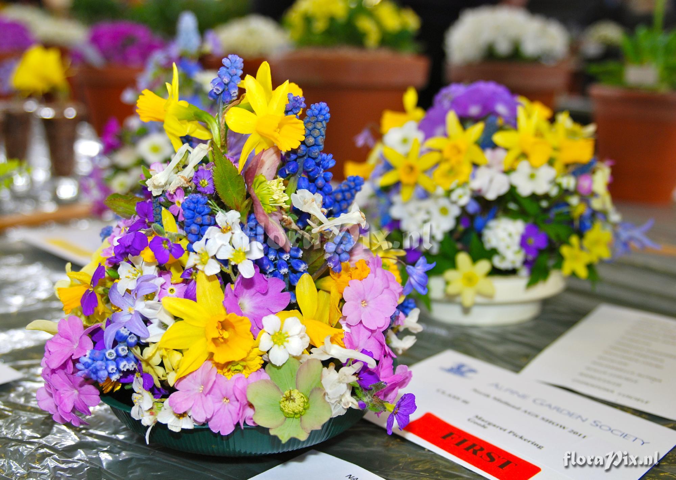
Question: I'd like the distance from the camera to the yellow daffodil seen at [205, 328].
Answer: Estimated at 483 millimetres.

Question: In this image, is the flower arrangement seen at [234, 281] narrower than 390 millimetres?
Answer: yes

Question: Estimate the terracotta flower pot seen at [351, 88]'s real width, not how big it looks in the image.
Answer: 207 millimetres

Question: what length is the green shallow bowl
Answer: It's about 136 millimetres long.

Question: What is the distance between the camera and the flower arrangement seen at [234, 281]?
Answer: The camera is 506 millimetres from the flower arrangement seen at [234, 281].

